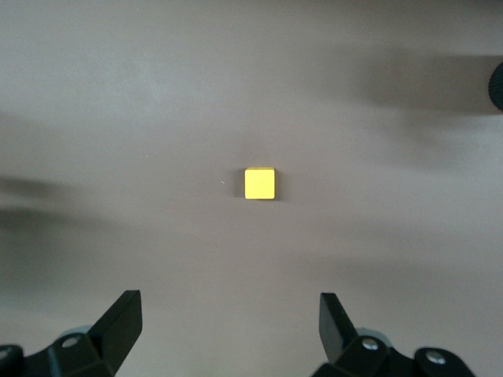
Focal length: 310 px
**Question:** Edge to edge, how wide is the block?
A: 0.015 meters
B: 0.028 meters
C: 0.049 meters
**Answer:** C

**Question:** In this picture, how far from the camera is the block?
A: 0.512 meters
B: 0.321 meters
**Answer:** A

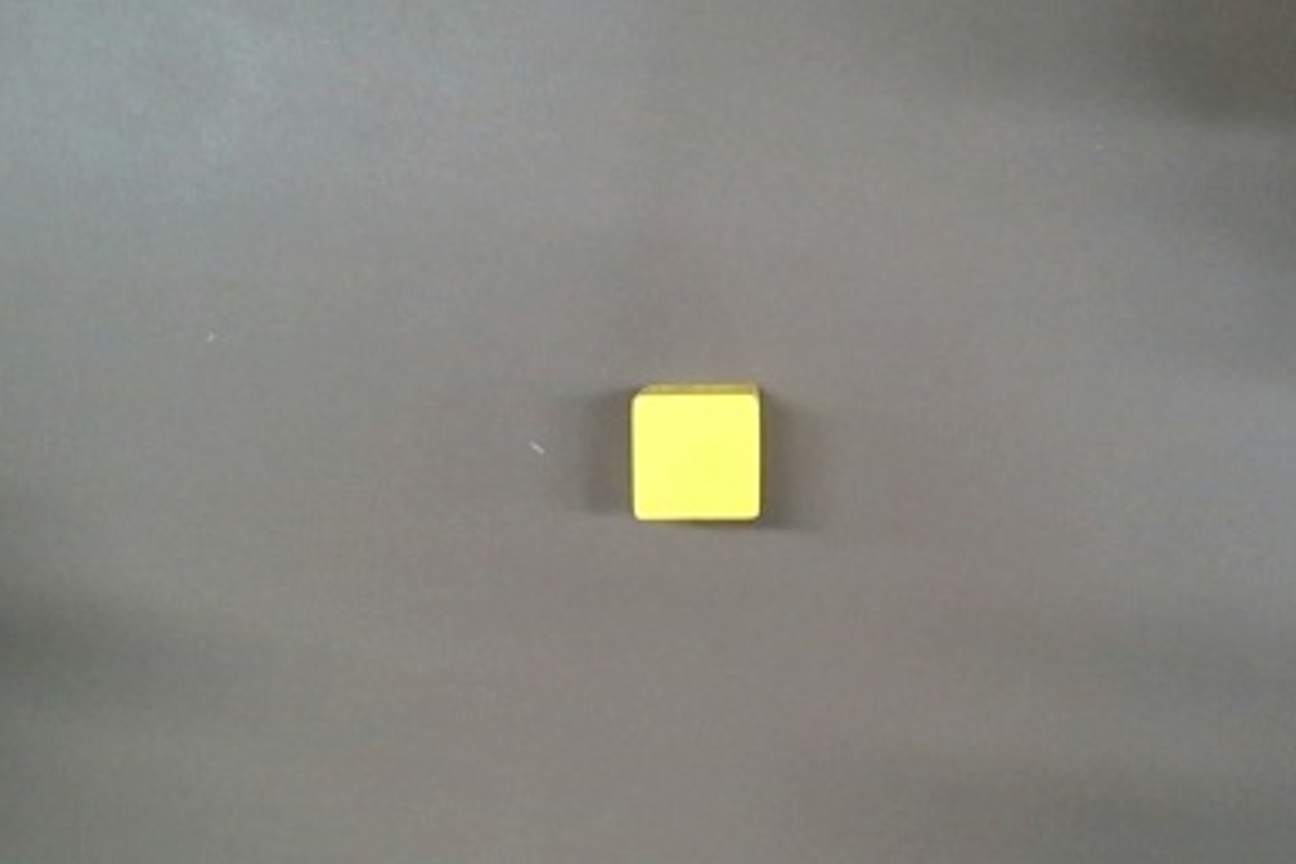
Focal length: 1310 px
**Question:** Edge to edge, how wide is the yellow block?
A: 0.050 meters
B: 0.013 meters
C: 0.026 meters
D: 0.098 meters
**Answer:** A

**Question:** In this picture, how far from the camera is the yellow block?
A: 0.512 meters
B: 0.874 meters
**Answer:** A

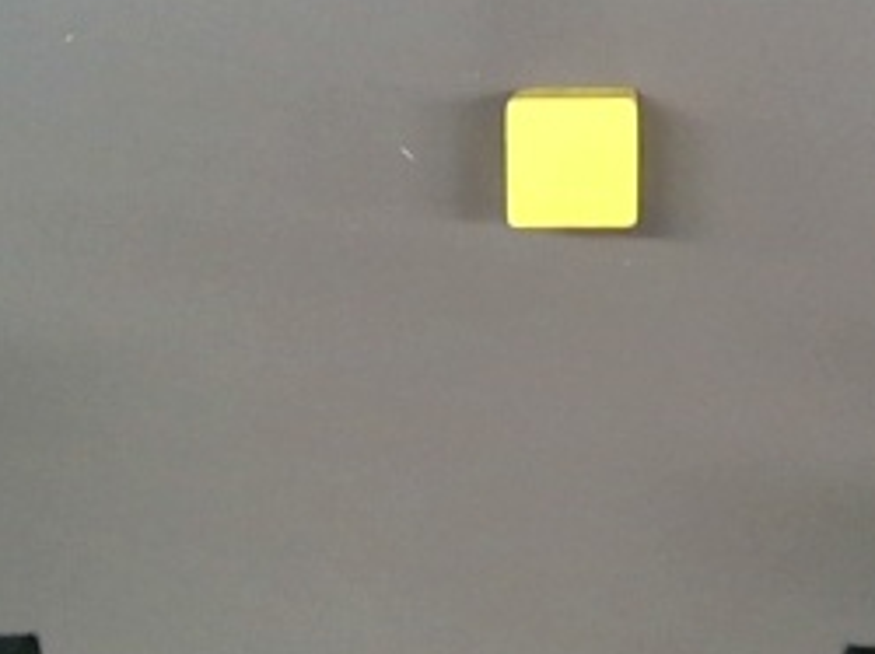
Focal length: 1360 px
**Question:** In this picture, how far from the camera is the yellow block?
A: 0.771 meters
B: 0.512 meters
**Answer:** B

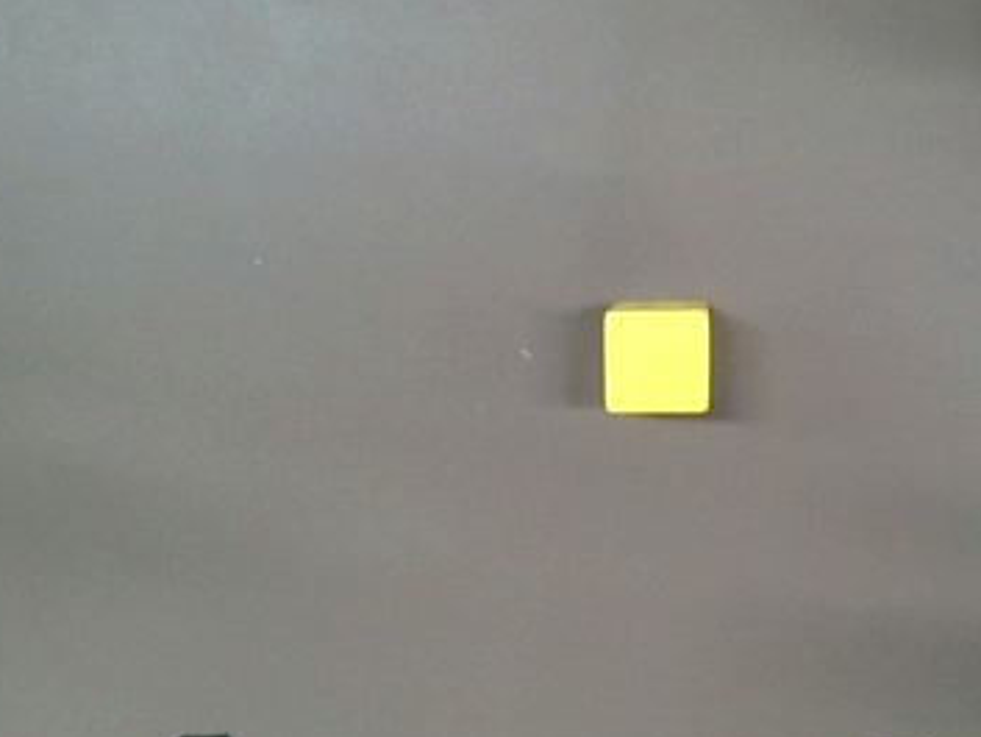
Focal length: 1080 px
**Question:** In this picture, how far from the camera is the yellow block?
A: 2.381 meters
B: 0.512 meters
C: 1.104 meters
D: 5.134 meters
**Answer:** B

